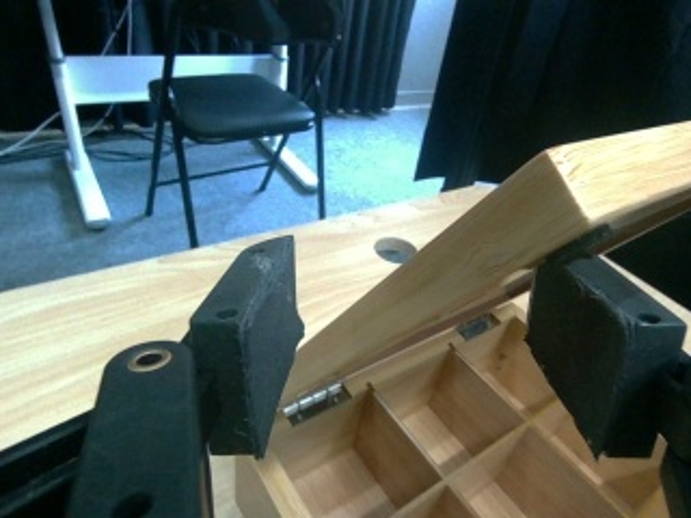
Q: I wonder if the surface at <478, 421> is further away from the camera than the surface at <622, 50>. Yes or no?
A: no
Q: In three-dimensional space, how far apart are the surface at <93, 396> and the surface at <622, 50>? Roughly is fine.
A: Roughly 1.4 meters in a straight line.
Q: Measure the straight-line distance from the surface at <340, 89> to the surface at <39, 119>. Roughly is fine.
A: Roughly 1.3 meters in a straight line.
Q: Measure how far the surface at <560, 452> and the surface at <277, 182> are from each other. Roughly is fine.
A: Estimated: 1.6 meters.
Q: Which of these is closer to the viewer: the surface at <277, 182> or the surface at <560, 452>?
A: That's the surface at <560, 452>.
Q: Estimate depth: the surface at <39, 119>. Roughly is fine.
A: The depth is 1.8 meters.
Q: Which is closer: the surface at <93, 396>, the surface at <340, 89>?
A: That would be the surface at <93, 396>.
